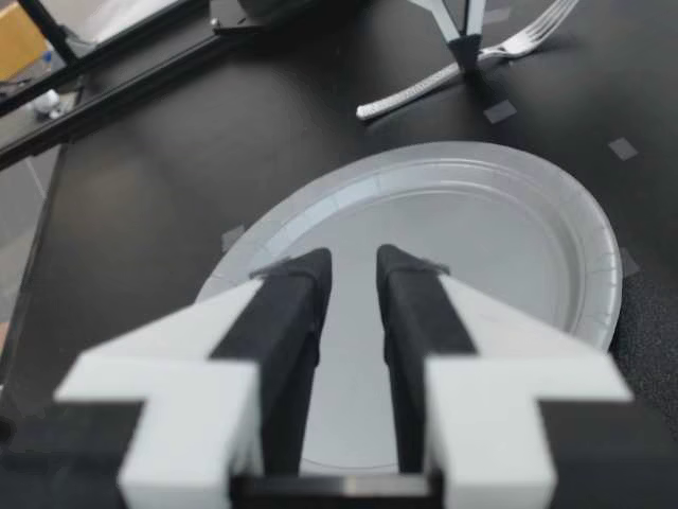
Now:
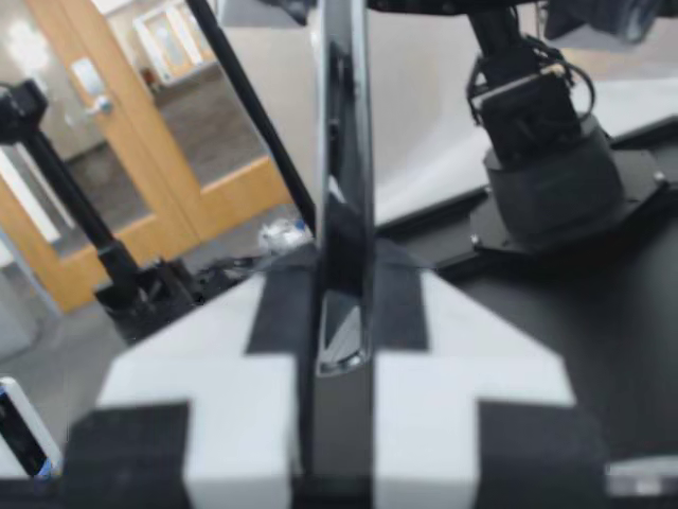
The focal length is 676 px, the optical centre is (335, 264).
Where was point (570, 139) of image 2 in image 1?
out of view
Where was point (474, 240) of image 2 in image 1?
[213, 23]
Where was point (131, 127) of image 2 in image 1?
out of view
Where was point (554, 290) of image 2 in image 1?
[288, 55]
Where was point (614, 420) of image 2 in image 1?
[334, 141]
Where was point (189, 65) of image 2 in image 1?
out of view
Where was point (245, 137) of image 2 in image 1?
out of view
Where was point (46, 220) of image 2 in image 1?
out of view
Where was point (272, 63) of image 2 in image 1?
out of view
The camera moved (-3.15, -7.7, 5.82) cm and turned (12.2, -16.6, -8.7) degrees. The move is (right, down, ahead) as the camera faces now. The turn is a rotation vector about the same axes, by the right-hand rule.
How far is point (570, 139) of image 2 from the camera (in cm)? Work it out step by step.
In image 1: out of view, so can't triangulate
Depth by eye ≈ 67.0 cm
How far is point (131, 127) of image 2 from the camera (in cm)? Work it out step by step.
In image 1: out of view, so can't triangulate
Depth by eye ≈ 390.0 cm
